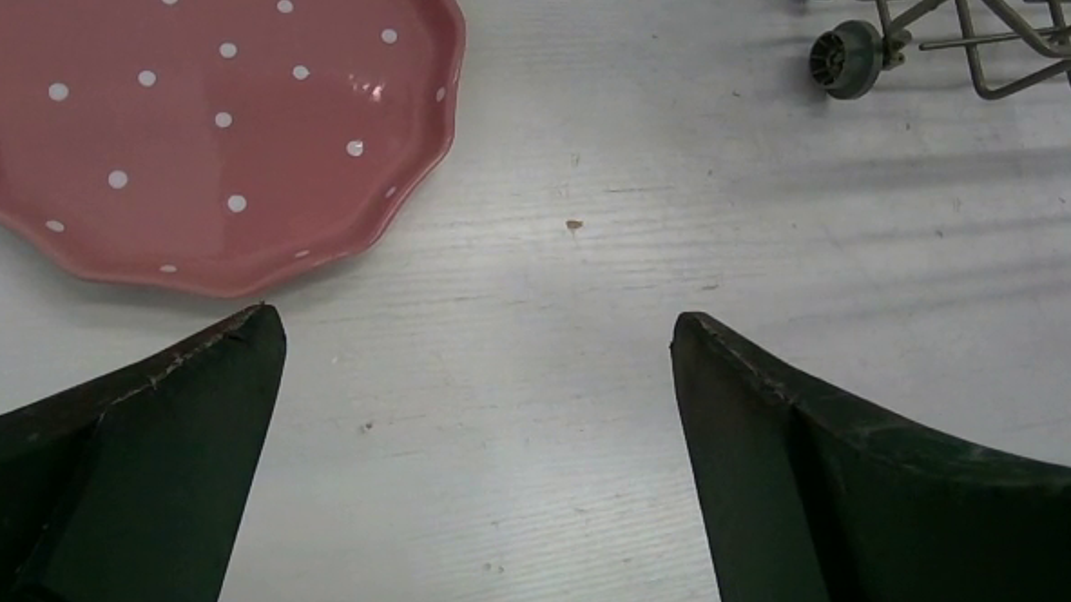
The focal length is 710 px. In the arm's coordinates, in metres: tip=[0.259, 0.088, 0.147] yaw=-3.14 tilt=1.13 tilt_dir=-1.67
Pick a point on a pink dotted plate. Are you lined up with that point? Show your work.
Pink dotted plate: pixel (200, 38)
Where the gripper would land if it went straight down: (413, 368)
Offset right in the image ≈ -0.089 m
Offset up in the image ≈ 0.125 m
Image right, in the arm's axes = (cos(yaw), sin(yaw)) = (cos(-3.14), sin(-3.14)) = (-1.000, -0.002)
Image up, in the arm's axes = (-sin(yaw), cos(yaw)) = (0.002, -1.000)
Move = offset right × image right + offset up × image up = -0.089 × (-1.000, -0.002) + 0.125 × (0.002, -1.000) = (0.089, -0.125) m
Target = tip + move = (0.259, 0.088) + (0.089, -0.125) = (0.348, -0.037) m
Distance to move = √(0.089² + (-0.125)²) = 0.153 m
Lined up (within 0.02 m)? 0.153 ≥ 0.02, so no
